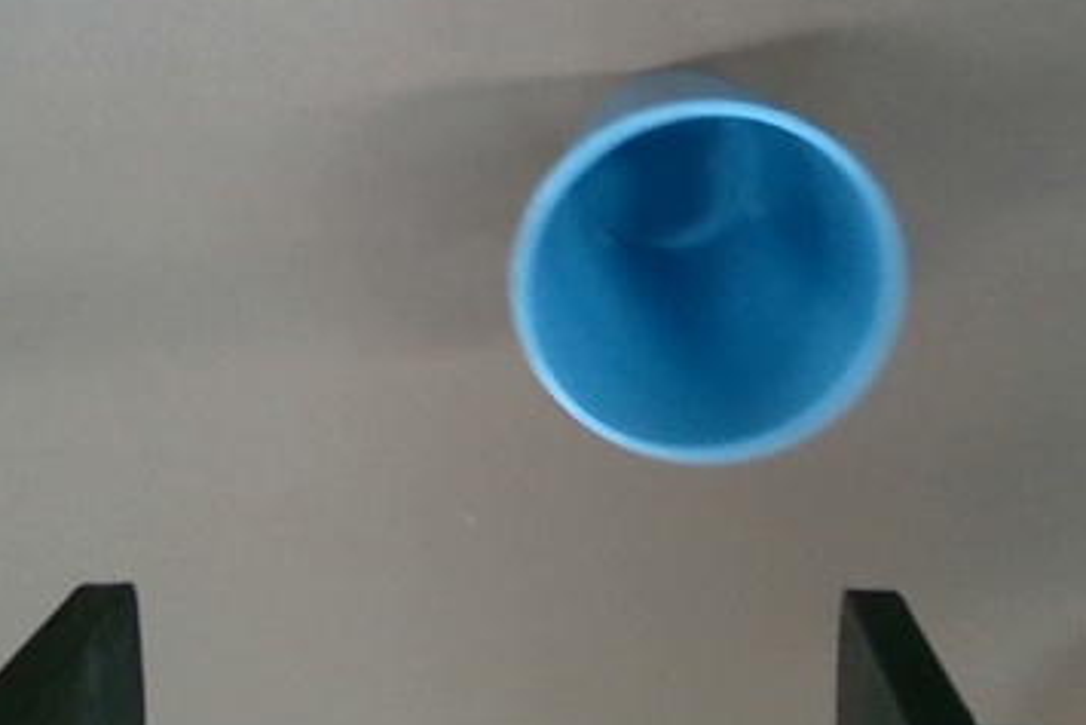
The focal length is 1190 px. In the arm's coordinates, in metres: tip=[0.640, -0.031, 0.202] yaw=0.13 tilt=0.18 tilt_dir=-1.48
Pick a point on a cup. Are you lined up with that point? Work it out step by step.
Cup: pixel (708, 252)
Where the gripper would land: (532, 247)
Gap right in the image ~ 0.051 m
Gap up in the image ~ 0.000 m
Image right, in the arm's axes = (cos(yaw), sin(yaw)) = (cos(0.13), sin(0.13)) = (0.992, 0.130)
Image up, in the arm's axes = (-sin(yaw), cos(yaw)) = (-0.130, 0.992)
Move = gap right * image right + gap up * image up = 0.051 * (0.992, 0.130) + 0.000 * (-0.130, 0.992) = (0.051, 0.007) m
Goal = tip + move = (0.640, -0.031) + (0.051, 0.007) = (0.691, -0.024) m
Distance to move = sqrt(0.051**2 + 0.007**2) = 0.051 m
Lined up (within 0.02 m)? 0.051 >= 0.02, so no
